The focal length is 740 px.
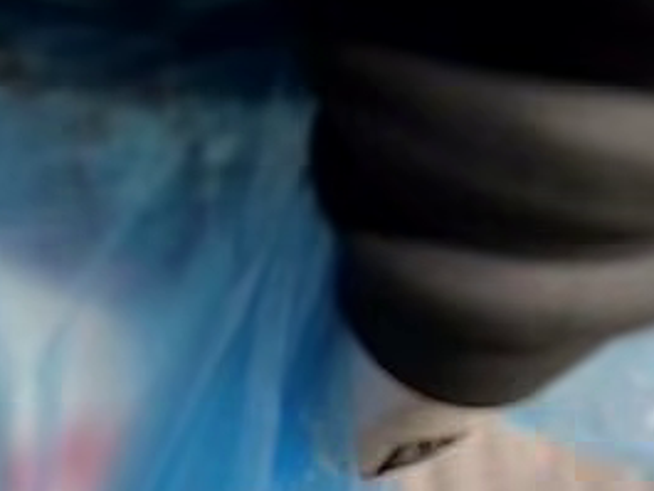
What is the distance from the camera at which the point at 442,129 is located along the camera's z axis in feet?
0.189

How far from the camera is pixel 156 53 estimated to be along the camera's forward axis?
8.5 cm

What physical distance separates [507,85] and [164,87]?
0.044 meters

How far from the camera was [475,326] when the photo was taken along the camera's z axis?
0.062 m

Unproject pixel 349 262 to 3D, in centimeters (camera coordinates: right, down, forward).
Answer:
(0.2, 0.2, 6.9)

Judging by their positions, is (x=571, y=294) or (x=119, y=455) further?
(x=119, y=455)

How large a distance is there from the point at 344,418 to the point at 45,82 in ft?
0.172

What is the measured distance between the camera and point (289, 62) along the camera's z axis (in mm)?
83

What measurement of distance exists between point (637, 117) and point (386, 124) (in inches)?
0.68

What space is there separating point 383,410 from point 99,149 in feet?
0.147

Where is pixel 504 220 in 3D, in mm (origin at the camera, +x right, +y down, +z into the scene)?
(13, -2, 58)

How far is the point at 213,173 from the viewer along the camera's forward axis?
0.088 meters

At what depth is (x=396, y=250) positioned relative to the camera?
2.50 inches

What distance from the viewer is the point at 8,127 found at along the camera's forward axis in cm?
9.1

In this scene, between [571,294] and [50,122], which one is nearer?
[571,294]

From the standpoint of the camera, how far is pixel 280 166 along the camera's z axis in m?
0.086

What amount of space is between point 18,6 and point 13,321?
4.1cm

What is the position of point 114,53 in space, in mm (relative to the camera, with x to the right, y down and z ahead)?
(-24, -21, 85)

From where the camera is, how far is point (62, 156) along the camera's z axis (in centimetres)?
9.0

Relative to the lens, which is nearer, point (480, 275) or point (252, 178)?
point (480, 275)
